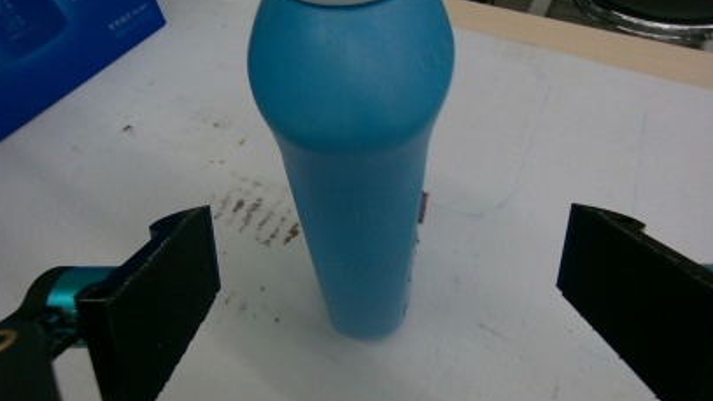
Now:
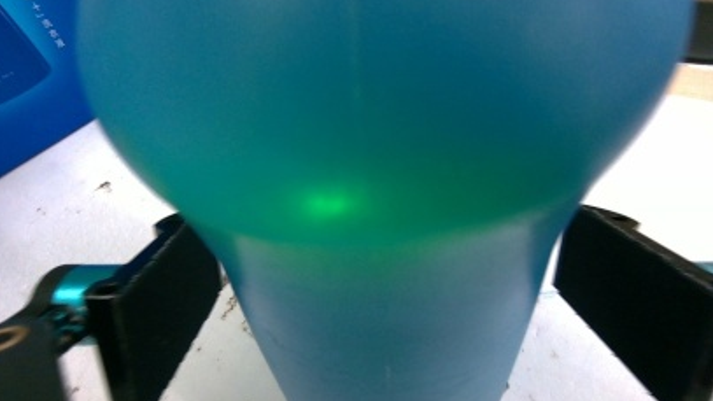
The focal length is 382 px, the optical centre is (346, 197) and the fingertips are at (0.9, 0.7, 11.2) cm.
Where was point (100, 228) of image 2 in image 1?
[130, 165]
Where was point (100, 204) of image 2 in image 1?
[126, 144]
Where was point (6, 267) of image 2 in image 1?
[58, 194]
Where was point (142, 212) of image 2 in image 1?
[164, 152]
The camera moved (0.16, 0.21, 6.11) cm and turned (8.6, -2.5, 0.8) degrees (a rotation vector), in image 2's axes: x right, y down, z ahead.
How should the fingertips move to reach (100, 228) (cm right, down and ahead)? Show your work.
Match in image 1: (130, 165)
Lens distortion: small
Corrected for the turn = (130, 165) rotated by (-8.6, 2.5, -0.8) degrees = (152, 225)
Disparity in x = 152 - 100 = 52 px
Pixels from centre = 152 - 346 = -194 px
Depth = (focal length · move right - pixels from centre · move ahead) / disparity = (382 · 0.16 - (-194) · 6.11) / 52 = (61.12 - (-1185.34)) / 52 = 1246.46 / 52 = 24.0 cm
Right of the camera ≈ -15.6 cm
Down from the camera ≈ 2.0 cm
Offset = (right, down, depth) - fingertips = (-15.6, 2.0, 24.0) - (0.9, 0.7, 11.2) = (-16.5, 1.3, 12.8) cm
Is that point where the fingertips would close? no
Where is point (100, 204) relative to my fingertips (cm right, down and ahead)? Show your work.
Match in image 1: (126, 144)
Lens distortion: small
Corrected for the turn = (126, 144) rotated by (-8.6, 2.5, -0.8) degrees = (149, 205)
Disparity in x = 149 - 100 = 49 px
Pixels from centre = 149 - 346 = -197 px
Depth = (focal length · move right - pixels from centre · move ahead) / disparity = (382 · 0.16 - (-197) · 6.11) / 49 = (61.12 - (-1203.67)) / 49 = 1264.79 / 49 = 25.8 cm
Right of the camera ≈ -16.8 cm
Down from the camera ≈ 0.5 cm
Offset = (right, down, depth) - fingertips = (-16.8, 0.5, 25.8) - (0.9, 0.7, 11.2) = (-17.7, -0.2, 14.6) cm
Is that point where the fingertips would close? no
